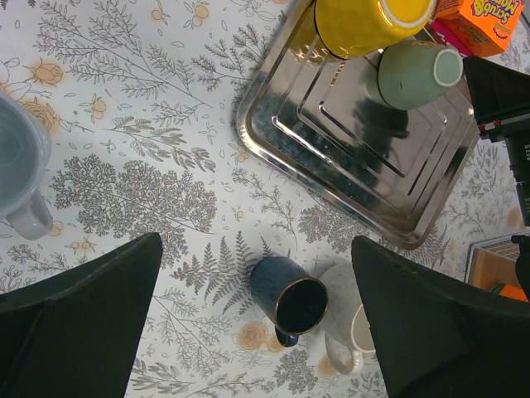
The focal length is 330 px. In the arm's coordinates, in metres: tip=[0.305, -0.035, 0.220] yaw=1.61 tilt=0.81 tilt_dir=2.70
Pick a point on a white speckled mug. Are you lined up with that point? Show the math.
White speckled mug: at (344, 323)
Going straight down, the gripper lands at: (170, 187)
Gap right in the picture ~ 0.167 m
Gap up in the picture ~ -0.152 m
Picture right, in the arm's axes = (cos(yaw), sin(yaw)) = (cos(1.61), sin(1.61)) = (-0.039, 0.999)
Picture up, in the arm's axes = (-sin(yaw), cos(yaw)) = (-0.999, -0.039)
Move = gap right * picture right + gap up * picture up = 0.167 * (-0.039, 0.999) + (-0.152) * (-0.999, -0.039) = (0.145, 0.173) m
New position = tip + move = (0.305, -0.035) + (0.145, 0.173) = (0.450, 0.138) m
Distance to move = sqrt(0.145**2 + 0.173**2) = 0.226 m
Lined up (within 0.02 m)? 0.226 >= 0.02, so no
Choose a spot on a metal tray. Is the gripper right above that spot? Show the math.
Metal tray: at (313, 115)
Going straight down, the gripper lands at: (170, 187)
Gap right in the picture ~ 0.165 m
Gap up in the picture ~ 0.076 m
Picture right, in the arm's axes = (cos(yaw), sin(yaw)) = (cos(1.61), sin(1.61)) = (-0.039, 0.999)
Picture up, in the arm's axes = (-sin(yaw), cos(yaw)) = (-0.999, -0.039)
Move = gap right * picture right + gap up * picture up = 0.165 * (-0.039, 0.999) + 0.076 * (-0.999, -0.039) = (-0.082, 0.162) m
New position = tip + move = (0.305, -0.035) + (-0.082, 0.162) = (0.223, 0.127) m
Distance to move = sqrt((-0.082)**2 + 0.162**2) = 0.182 m
Lined up (within 0.02 m)? 0.182 >= 0.02, so no
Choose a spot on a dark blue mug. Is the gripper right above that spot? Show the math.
Dark blue mug: at (291, 296)
Going straight down, the gripper lands at: (170, 187)
Gap right in the picture ~ 0.124 m
Gap up in the picture ~ -0.129 m
Picture right, in the arm's axes = (cos(yaw), sin(yaw)) = (cos(1.61), sin(1.61)) = (-0.039, 0.999)
Picture up, in the arm's axes = (-sin(yaw), cos(yaw)) = (-0.999, -0.039)
Move = gap right * picture right + gap up * picture up = 0.124 * (-0.039, 0.999) + (-0.129) * (-0.999, -0.039) = (0.124, 0.129) m
New position = tip + move = (0.305, -0.035) + (0.124, 0.129) = (0.429, 0.094) m
Distance to move = sqrt(0.124**2 + 0.129**2) = 0.179 m
Lined up (within 0.02 m)? 0.179 >= 0.02, so no
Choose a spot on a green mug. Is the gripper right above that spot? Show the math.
Green mug: at (418, 70)
Going straight down, the gripper lands at: (170, 187)
Gap right in the picture ~ 0.275 m
Gap up in the picture ~ 0.127 m
Picture right, in the arm's axes = (cos(yaw), sin(yaw)) = (cos(1.61), sin(1.61)) = (-0.039, 0.999)
Picture up, in the arm's axes = (-sin(yaw), cos(yaw)) = (-0.999, -0.039)
Move = gap right * picture right + gap up * picture up = 0.275 * (-0.039, 0.999) + 0.127 * (-0.999, -0.039) = (-0.138, 0.270) m
New position = tip + move = (0.305, -0.035) + (-0.138, 0.270) = (0.167, 0.235) m
Distance to move = sqrt((-0.138)**2 + 0.270**2) = 0.303 m
Lined up (within 0.02 m)? 0.303 >= 0.02, so no
